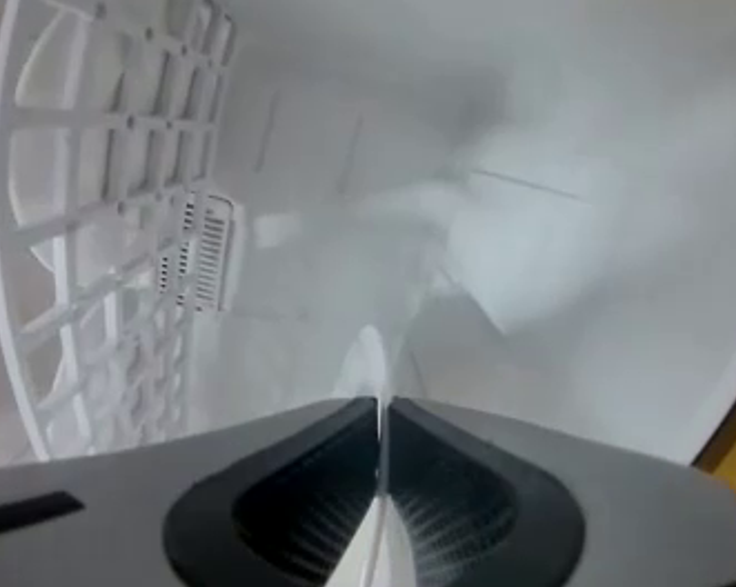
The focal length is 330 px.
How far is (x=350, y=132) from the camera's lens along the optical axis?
0.20 metres

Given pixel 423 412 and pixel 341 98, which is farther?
pixel 341 98

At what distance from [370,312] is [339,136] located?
12.9 cm

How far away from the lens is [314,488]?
0.268 feet

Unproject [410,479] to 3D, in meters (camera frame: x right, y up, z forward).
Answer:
(0.013, -0.058, 0.100)

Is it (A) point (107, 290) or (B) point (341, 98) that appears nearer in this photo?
(A) point (107, 290)

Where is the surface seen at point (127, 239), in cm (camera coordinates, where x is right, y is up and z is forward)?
(-10.9, 2.2, 13.4)

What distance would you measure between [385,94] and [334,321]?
0.17 m

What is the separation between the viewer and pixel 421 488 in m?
0.10

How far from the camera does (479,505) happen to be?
72 millimetres

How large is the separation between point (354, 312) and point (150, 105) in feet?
0.62

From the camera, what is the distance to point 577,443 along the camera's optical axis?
7.2cm

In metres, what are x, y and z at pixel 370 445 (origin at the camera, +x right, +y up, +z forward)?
(0.000, -0.049, 0.106)

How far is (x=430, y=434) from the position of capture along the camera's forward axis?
0.09 m

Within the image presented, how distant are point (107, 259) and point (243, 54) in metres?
0.15

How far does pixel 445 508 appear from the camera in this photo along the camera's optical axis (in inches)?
3.34

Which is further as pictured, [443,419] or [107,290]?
[107,290]

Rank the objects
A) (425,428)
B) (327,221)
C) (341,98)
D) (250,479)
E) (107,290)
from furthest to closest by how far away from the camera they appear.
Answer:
(327,221) → (341,98) → (107,290) → (425,428) → (250,479)

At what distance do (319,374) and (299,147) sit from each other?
18.0cm

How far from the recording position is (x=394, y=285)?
24.6 cm

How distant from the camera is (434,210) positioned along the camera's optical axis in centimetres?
22.0

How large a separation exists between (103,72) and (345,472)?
0.481 ft

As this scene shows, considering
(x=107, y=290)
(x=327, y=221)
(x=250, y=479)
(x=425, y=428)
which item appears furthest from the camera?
(x=327, y=221)
